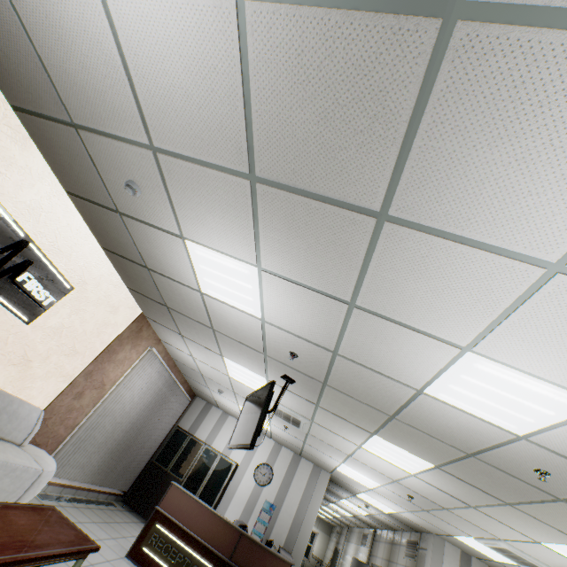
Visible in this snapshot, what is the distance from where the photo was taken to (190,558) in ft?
15.9

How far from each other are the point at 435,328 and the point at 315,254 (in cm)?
117

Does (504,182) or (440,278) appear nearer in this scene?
(504,182)

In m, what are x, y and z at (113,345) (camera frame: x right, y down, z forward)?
(-3.33, 1.22, 5.56)

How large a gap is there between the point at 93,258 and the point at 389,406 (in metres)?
4.92

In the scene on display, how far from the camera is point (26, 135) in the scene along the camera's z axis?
10.6 ft

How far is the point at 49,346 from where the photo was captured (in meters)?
4.39

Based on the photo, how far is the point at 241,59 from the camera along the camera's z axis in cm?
163

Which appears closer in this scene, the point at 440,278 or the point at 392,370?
the point at 440,278

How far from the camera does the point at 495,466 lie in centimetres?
352

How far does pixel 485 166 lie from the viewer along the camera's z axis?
143 centimetres

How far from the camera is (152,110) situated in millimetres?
2162

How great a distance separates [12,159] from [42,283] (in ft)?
5.20

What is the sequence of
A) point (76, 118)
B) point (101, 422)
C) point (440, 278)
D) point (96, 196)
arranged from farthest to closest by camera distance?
point (101, 422) > point (96, 196) > point (76, 118) > point (440, 278)

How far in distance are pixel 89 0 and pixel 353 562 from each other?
17.3m

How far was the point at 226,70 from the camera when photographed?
5.58 ft

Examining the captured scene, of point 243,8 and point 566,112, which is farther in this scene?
point 243,8

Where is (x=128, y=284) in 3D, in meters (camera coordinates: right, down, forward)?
(-2.84, 0.02, 5.18)

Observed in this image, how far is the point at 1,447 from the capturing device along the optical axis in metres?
3.59

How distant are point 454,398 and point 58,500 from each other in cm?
702

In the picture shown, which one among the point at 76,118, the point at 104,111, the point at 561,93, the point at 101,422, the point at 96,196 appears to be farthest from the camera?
the point at 101,422

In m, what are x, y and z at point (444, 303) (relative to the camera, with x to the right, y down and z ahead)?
(1.22, 0.15, 2.15)

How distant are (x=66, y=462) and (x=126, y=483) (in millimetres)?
2967
